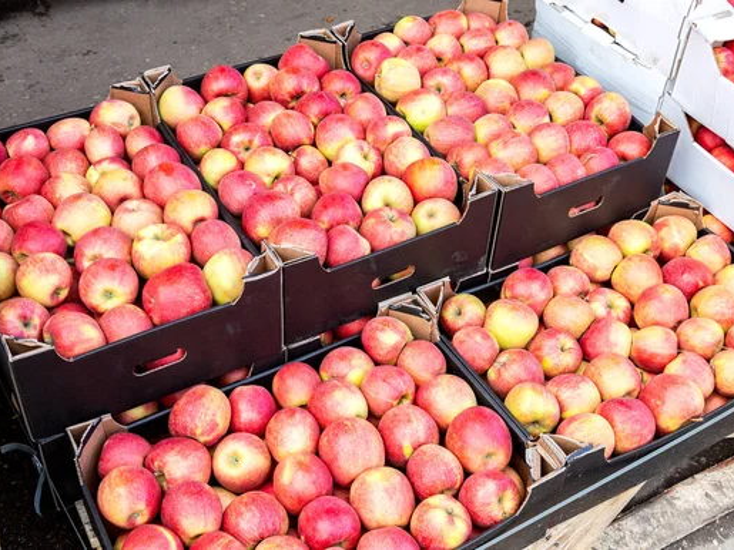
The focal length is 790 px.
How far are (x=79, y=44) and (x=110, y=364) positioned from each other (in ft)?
10.6

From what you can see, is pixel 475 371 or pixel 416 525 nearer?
pixel 416 525

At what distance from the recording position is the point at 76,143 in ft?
7.52

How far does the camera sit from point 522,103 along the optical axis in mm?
2479

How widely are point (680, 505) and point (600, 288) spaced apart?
2.43 ft

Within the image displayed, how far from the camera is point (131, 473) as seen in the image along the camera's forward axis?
1.59m

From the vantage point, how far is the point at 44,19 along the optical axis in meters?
4.57

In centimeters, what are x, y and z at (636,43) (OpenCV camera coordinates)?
(90, -77, 265)

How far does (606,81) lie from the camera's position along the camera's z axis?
9.02ft

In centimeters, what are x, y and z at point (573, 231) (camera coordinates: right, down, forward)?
(60, -13, 231)

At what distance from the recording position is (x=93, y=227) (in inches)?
78.9

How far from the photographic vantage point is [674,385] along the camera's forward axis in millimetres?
1886

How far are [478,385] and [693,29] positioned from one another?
1358 mm

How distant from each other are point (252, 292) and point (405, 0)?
3.68 meters

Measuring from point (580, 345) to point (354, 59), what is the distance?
126cm

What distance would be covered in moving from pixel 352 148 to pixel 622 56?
1.04 meters

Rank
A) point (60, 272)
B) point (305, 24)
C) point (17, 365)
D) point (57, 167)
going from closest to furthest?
1. point (17, 365)
2. point (60, 272)
3. point (57, 167)
4. point (305, 24)

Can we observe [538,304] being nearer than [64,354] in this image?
No

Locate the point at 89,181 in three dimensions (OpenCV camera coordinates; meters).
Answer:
(-0.77, -0.26, 2.18)

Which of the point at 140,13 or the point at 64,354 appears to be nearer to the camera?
the point at 64,354

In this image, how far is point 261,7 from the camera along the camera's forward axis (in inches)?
188

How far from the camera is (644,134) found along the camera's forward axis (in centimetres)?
244

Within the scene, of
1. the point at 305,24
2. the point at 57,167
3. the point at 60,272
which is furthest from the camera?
the point at 305,24
